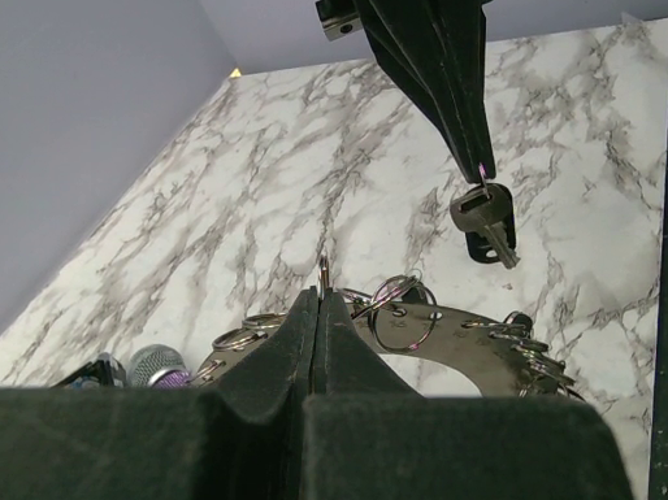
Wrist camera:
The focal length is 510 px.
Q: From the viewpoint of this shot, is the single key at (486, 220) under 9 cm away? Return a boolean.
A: false
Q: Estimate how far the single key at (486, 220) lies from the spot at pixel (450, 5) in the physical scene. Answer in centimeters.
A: about 8.8 cm
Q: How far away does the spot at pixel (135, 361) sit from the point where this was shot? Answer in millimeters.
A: about 455 mm
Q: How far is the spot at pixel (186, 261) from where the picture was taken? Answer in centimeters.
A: about 61.1 cm
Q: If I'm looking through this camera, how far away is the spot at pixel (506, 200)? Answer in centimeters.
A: about 21.0 cm
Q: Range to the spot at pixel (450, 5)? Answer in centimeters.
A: about 16.9 cm
